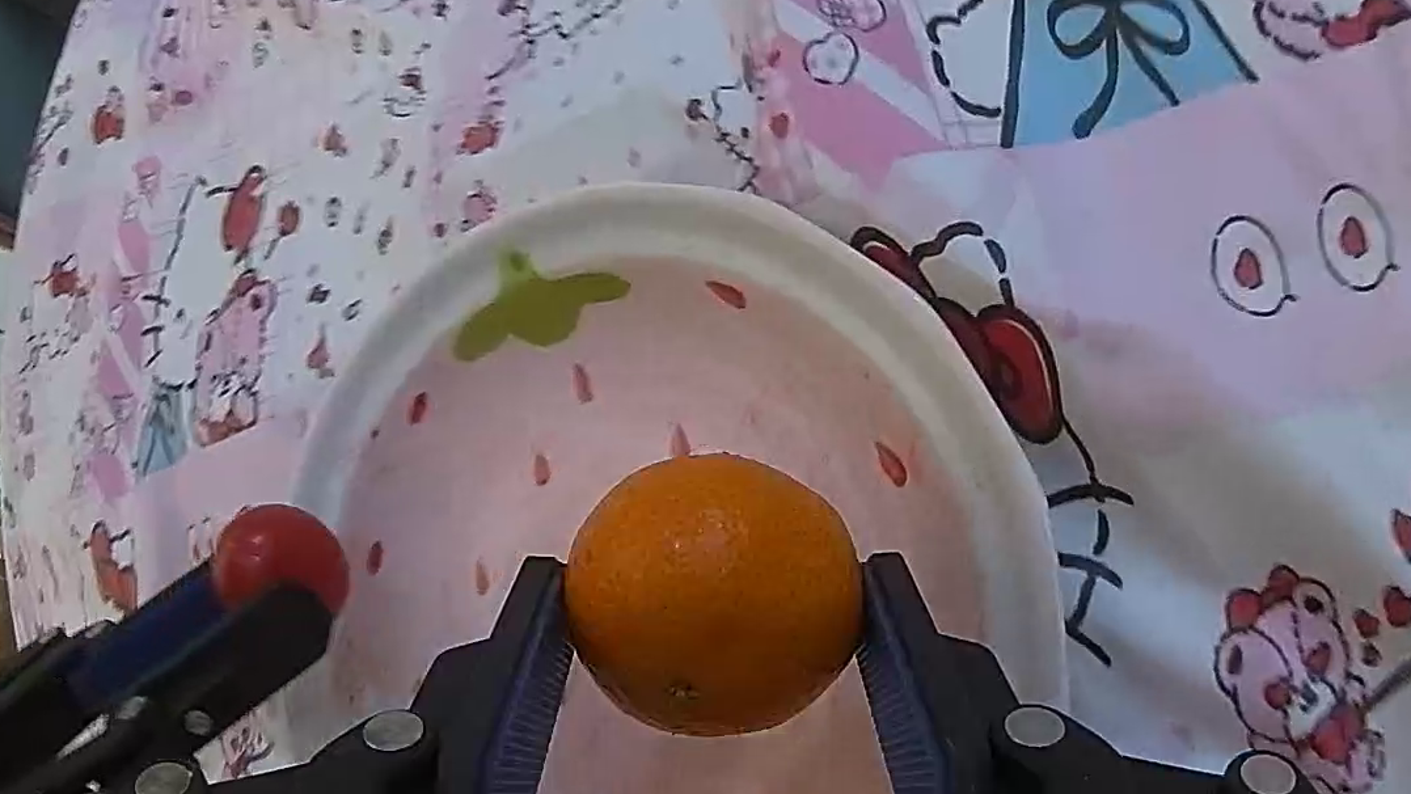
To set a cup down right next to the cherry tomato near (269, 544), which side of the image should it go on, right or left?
left
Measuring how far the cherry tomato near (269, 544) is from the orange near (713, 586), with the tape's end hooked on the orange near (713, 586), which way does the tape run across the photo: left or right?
left
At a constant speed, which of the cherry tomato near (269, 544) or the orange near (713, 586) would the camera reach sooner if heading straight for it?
the orange
